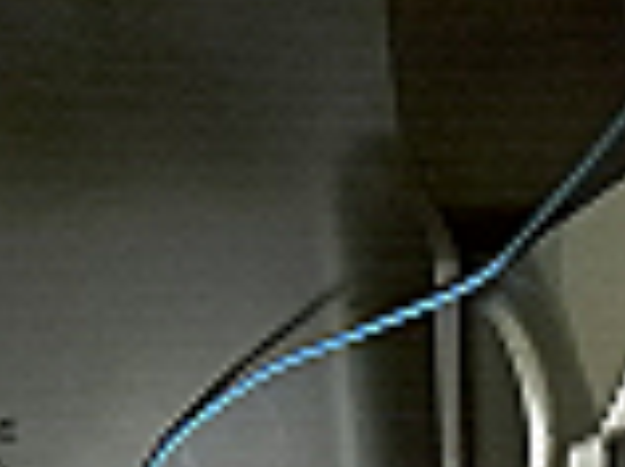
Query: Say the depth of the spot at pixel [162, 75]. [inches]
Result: 13.3
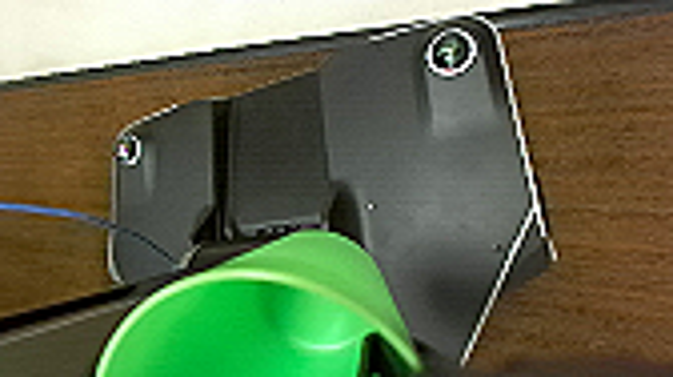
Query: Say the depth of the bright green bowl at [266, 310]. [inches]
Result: 6.6
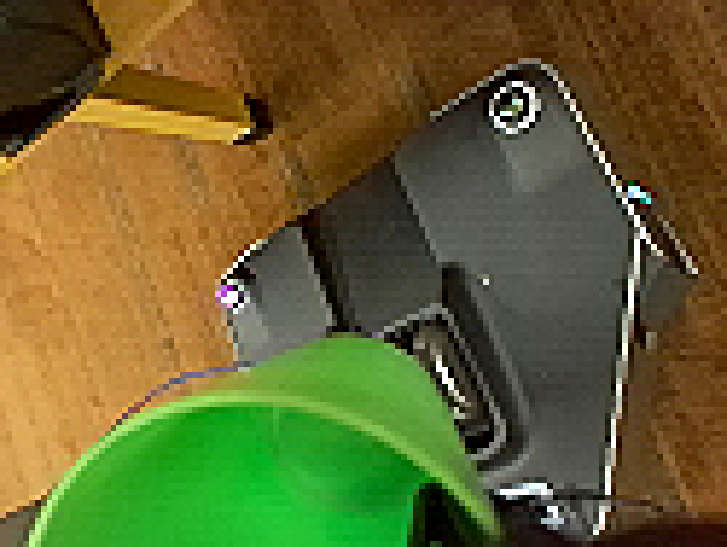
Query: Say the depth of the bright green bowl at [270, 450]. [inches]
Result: 7.1
